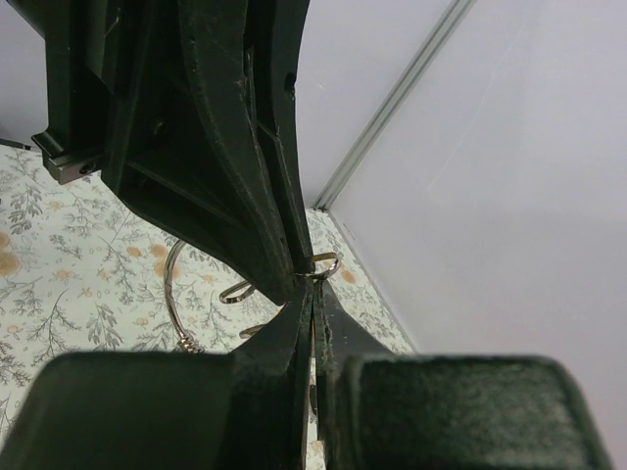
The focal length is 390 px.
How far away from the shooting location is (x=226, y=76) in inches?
4.21

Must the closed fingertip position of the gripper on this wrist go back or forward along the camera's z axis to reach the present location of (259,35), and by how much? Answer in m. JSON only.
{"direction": "back", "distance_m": 0.034}

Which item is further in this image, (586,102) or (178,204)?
(586,102)

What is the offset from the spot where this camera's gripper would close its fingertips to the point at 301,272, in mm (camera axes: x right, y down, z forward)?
(-6, -5, 6)

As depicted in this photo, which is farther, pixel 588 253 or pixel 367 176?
pixel 367 176

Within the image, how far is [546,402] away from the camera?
3.1 centimetres

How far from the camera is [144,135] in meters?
0.127

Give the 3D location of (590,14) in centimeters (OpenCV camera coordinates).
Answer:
(44.8, -37.0, 62.3)

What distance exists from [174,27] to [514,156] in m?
0.722

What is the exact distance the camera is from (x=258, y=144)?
0.427ft

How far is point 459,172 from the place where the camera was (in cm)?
77.7

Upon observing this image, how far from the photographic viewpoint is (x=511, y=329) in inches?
26.34

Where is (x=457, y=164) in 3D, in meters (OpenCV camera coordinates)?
(0.287, -0.153, 0.784)

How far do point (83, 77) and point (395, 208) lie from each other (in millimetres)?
823

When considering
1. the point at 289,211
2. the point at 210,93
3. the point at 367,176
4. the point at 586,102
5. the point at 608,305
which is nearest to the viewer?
the point at 210,93

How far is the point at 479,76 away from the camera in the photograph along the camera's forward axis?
763mm

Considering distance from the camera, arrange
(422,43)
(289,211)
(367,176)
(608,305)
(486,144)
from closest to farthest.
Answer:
(289,211) < (608,305) < (486,144) < (422,43) < (367,176)

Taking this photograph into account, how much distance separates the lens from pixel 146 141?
0.428 ft

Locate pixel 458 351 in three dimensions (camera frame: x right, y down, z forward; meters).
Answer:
(0.275, 0.217, 0.740)

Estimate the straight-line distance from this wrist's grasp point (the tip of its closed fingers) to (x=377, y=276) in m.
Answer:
0.785

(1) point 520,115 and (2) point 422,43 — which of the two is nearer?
(1) point 520,115

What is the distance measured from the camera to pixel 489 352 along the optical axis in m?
0.695

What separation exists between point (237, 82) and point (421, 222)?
767mm

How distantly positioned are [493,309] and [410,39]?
23.34 inches

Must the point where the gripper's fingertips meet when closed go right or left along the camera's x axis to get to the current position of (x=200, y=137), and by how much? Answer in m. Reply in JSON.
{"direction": "left", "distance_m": 0.039}

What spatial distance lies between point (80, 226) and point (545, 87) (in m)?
0.795

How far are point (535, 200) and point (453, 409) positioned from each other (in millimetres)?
734
